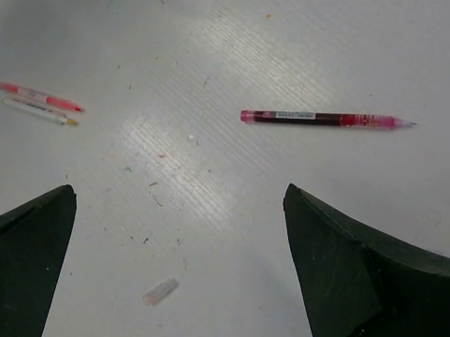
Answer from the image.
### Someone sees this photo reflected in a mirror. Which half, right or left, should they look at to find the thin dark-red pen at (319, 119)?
left

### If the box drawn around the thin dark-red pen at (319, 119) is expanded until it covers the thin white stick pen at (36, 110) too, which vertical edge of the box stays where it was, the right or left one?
right

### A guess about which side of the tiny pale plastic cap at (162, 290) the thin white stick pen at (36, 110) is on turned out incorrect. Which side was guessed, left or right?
right

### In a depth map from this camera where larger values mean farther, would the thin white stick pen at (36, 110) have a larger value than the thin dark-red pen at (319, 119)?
yes

